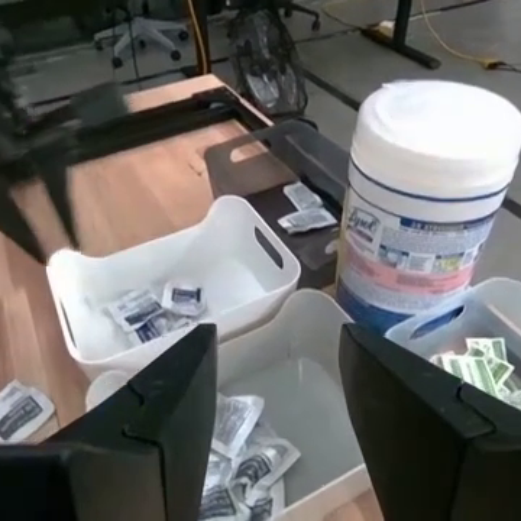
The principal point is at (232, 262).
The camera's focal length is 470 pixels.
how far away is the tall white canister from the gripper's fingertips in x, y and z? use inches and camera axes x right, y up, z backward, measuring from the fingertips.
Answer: [4.3, 3.7, -6.8]
